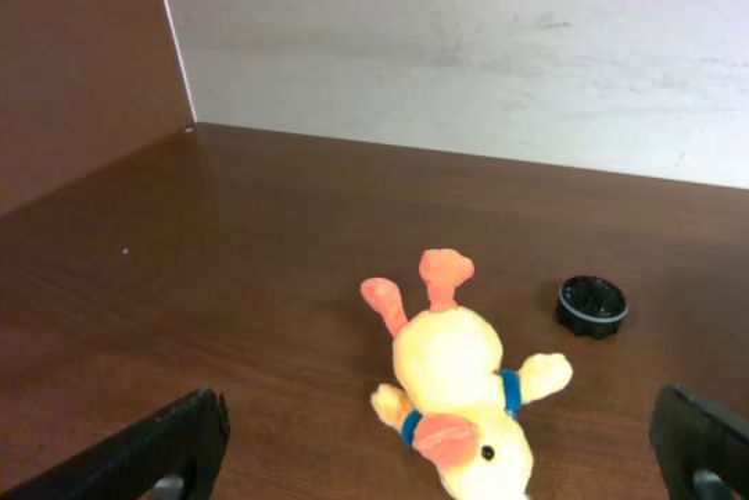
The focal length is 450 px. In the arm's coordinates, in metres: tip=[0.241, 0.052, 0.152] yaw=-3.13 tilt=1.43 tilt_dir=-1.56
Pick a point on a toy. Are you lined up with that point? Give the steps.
Toy: pixel (451, 410)
Where the gripper would land if lowered vertically: below the picture
Offset right in the picture ≈ 0.010 m
Offset up in the picture ≈ 0.090 m
Picture right, in the arm's axes = (cos(yaw), sin(yaw)) = (cos(-3.13), sin(-3.13)) = (-1.000, -0.012)
Picture up, in the arm's axes = (-sin(yaw), cos(yaw)) = (0.012, -1.000)
Move = offset right * picture right + offset up * picture up = 0.010 * (-1.000, -0.012) + 0.090 * (0.012, -1.000) = (-0.009, -0.090) m
Target = tip + move = (0.241, 0.052) + (-0.009, -0.090) = (0.232, -0.038) m
Distance to move = sqrt((-0.009)^2 + (-0.090)^2) = 0.090 m
Lined up (within 0.02 m)? 0.090 >= 0.02, so no
